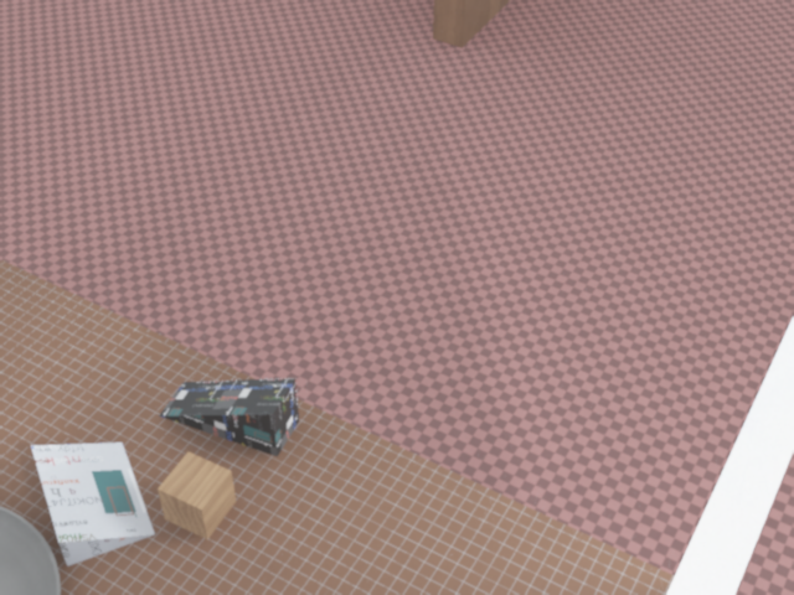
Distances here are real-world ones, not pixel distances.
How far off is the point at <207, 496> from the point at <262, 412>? 98 mm
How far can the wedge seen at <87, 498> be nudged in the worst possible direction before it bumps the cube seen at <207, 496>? 13 mm
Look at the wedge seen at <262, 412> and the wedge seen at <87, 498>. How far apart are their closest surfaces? 46 mm
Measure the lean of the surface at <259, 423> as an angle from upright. 0 degrees
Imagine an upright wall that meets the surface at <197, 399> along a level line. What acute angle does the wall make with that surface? 64 degrees
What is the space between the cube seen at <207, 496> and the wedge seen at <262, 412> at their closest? 57 mm
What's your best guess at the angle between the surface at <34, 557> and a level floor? 26 degrees
